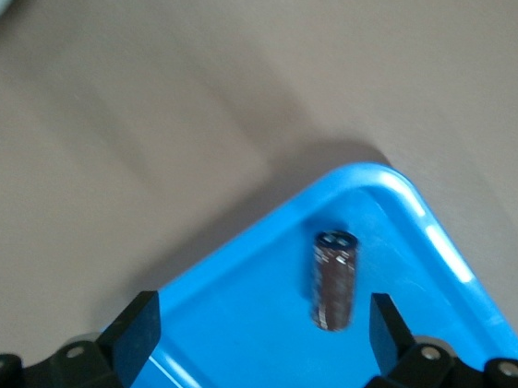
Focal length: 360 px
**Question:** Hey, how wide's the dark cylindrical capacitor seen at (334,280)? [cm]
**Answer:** 2.6

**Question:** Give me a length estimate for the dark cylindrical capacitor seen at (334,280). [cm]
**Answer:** 6.6

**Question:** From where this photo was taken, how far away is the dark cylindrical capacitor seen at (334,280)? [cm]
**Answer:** 22.4

